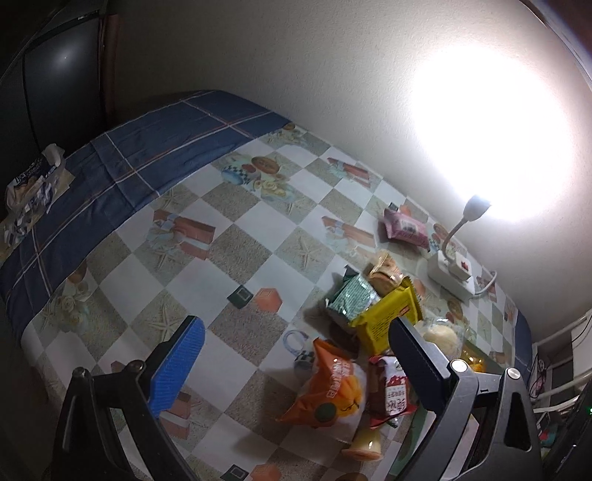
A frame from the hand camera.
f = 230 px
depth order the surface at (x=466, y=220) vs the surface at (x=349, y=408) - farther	surface at (x=466, y=220)
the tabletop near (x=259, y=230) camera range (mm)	298
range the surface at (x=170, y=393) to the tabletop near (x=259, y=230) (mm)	248
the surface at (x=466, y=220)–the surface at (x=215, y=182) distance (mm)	391
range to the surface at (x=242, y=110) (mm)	463
